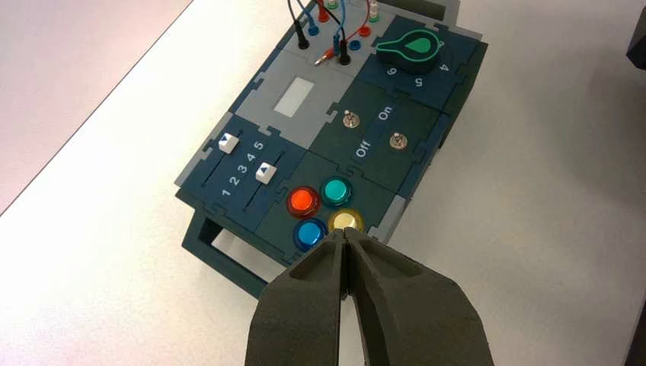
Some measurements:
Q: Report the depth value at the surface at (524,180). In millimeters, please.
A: The depth is 384 mm.
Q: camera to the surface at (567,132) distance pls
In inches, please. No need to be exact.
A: The surface at (567,132) sits about 16 in away.
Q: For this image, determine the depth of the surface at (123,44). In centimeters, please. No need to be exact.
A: It's 56 cm away.
